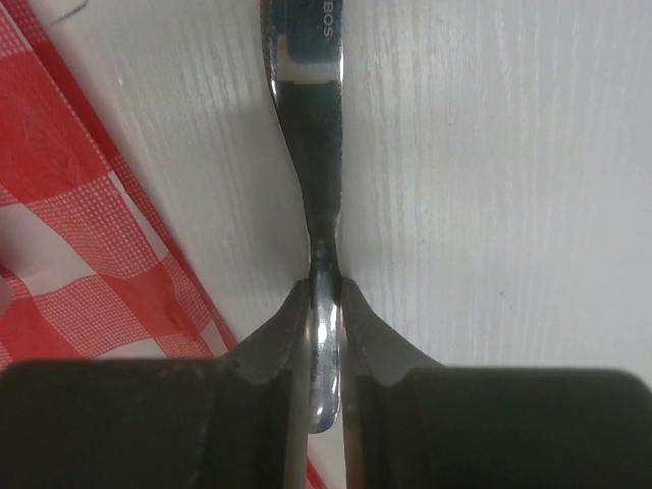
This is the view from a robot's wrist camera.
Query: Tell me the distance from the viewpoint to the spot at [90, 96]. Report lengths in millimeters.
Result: 114mm
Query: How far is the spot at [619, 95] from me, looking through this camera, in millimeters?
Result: 121mm
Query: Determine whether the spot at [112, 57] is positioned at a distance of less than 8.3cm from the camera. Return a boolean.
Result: false
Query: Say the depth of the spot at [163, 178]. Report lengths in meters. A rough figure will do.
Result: 0.13m
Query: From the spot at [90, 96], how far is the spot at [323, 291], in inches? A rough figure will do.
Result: 4in
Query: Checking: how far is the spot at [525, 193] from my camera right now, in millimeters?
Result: 135mm
